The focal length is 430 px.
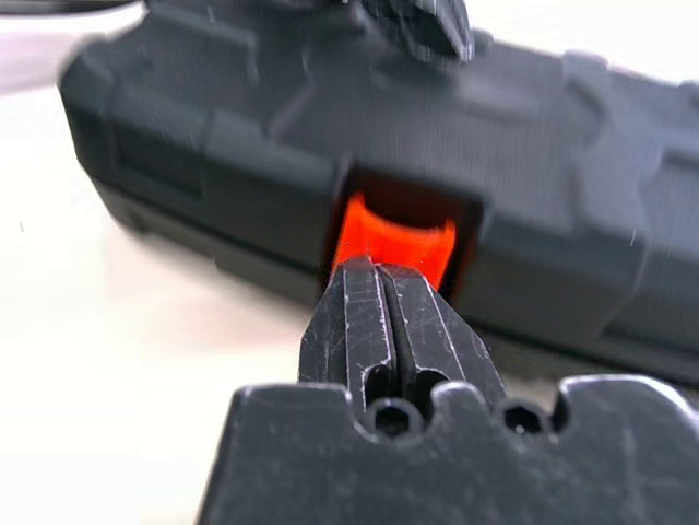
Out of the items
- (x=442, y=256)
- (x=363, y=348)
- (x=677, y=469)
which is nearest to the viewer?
(x=677, y=469)

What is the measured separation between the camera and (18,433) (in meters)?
0.117

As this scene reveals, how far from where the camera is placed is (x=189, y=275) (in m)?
0.157

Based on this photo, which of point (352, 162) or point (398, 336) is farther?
point (352, 162)

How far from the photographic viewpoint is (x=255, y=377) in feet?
0.443

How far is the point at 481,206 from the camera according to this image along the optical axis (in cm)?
10.6

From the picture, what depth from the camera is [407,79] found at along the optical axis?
0.143 meters

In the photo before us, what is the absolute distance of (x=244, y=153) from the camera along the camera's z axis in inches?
4.34

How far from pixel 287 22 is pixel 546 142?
0.326 ft

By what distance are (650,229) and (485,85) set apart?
0.232 feet

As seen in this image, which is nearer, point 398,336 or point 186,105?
point 398,336

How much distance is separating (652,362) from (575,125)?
75mm

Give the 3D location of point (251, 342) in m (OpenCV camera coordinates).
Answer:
(-0.031, 0.028, 0.143)

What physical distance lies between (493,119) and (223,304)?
10.7cm

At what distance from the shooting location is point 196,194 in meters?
0.124

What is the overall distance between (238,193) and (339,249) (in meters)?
0.033

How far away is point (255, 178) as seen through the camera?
4.43 inches

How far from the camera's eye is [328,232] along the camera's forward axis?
0.115 m

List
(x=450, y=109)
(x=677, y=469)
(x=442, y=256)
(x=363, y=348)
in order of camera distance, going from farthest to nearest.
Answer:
(x=450, y=109) > (x=442, y=256) > (x=363, y=348) > (x=677, y=469)

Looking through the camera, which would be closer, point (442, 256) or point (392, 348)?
point (392, 348)

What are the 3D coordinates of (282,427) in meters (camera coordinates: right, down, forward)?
(-0.007, 0.018, 0.046)

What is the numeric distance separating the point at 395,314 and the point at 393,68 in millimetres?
104

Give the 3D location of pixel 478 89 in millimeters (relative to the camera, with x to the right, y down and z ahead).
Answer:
(44, -57, 145)
